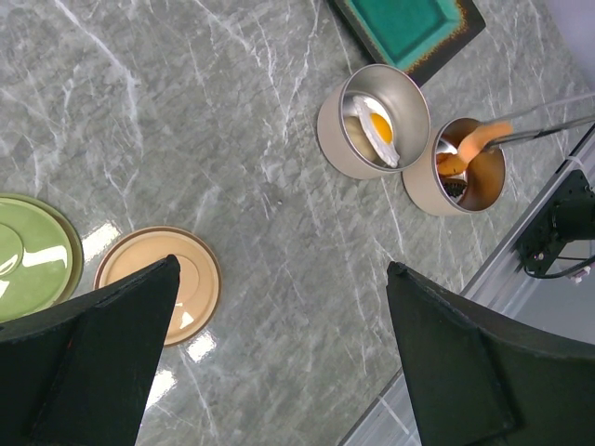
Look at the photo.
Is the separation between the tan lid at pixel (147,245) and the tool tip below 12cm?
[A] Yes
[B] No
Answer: [B] No
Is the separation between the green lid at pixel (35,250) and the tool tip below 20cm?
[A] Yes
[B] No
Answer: [B] No
